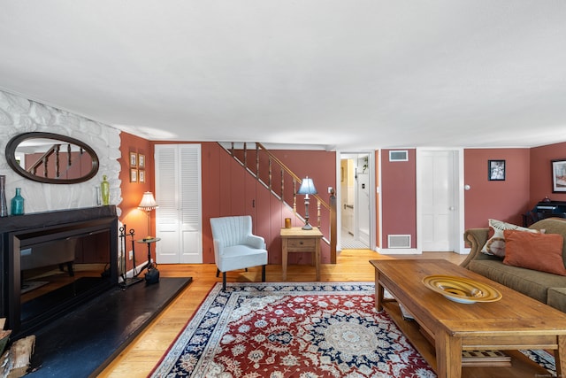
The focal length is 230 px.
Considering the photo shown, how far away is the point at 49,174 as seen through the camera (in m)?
2.30

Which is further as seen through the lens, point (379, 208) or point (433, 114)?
point (379, 208)

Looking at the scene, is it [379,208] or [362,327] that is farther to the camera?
[379,208]

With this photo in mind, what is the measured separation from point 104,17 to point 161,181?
3265mm

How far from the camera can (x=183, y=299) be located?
9.18ft

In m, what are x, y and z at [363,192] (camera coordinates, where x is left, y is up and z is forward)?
(-1.90, -0.08, 5.29)

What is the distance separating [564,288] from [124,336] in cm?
377

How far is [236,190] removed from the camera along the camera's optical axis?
13.3ft

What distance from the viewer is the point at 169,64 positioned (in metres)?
1.46

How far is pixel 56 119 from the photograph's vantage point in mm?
2367

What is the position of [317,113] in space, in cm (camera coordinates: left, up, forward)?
(-37, 82, 245)

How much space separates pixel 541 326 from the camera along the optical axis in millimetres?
1352

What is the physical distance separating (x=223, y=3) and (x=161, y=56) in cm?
61

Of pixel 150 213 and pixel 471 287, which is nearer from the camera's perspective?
pixel 471 287

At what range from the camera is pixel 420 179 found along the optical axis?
4.59m

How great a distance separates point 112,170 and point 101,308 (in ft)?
5.61

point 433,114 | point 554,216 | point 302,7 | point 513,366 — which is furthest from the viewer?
point 554,216

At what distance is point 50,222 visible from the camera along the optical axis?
7.20ft

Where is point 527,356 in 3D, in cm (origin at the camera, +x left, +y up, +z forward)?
(-197, -135, 182)

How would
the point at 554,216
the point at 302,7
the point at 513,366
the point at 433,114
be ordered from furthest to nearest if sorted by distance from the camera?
the point at 554,216, the point at 433,114, the point at 513,366, the point at 302,7

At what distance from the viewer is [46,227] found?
7.00ft

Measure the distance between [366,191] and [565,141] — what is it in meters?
3.32

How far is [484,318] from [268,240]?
3092mm
